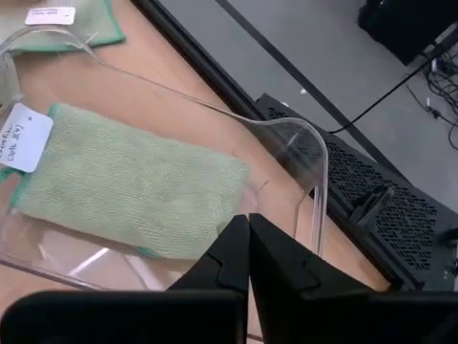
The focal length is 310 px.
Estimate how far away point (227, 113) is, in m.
0.371
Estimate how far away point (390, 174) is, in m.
0.783
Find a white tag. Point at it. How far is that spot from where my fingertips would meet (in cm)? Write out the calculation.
Where the fingertips would meet: pixel (246, 226), depth ~ 10.9 cm
White tag: pixel (41, 15), depth ~ 34.1 cm
Forward = object depth - fingertip depth = 34.1 - 10.9 = 23.2 cm
Right of the fingertips ~ -20.5 cm
Down from the fingertips ~ -19.4 cm
Distance = sqrt(forward**2 + right**2 + down**2) = sqrt(23.2**2 + (-20.5)**2 + (-19.4)**2) = 36.5 cm
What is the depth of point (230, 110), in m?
0.377
